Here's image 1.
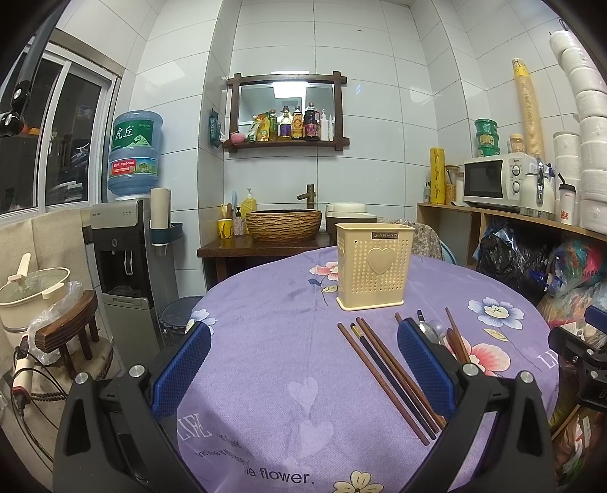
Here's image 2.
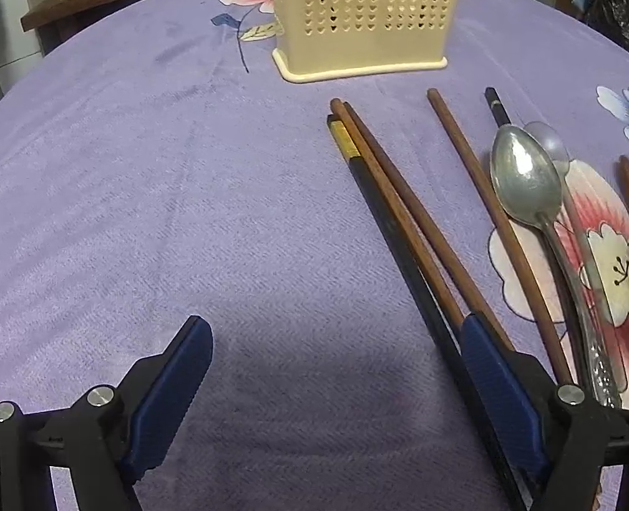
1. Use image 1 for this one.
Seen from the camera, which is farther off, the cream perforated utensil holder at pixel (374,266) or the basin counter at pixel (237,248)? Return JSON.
{"estimate": "basin counter"}
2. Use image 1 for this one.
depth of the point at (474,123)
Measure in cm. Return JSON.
{"estimate_cm": 96.9}
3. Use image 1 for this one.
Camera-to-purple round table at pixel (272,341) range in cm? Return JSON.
{"estimate_cm": 33.1}
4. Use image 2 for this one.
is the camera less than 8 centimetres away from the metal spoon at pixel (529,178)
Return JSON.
{"estimate": false}
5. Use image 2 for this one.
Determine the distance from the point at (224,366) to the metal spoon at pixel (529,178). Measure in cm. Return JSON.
{"estimate_cm": 15.9}
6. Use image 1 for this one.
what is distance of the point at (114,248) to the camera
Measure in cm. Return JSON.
{"estimate_cm": 75.0}
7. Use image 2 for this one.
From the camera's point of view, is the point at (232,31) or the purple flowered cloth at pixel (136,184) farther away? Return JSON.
{"estimate": "point at (232,31)"}
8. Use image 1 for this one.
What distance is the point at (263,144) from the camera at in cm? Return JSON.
{"estimate_cm": 126.7}
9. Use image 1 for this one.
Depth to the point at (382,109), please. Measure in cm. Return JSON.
{"estimate_cm": 129.4}
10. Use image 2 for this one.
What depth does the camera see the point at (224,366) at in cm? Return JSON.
{"estimate_cm": 13.4}
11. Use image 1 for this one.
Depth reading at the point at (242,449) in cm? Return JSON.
{"estimate_cm": 15.2}
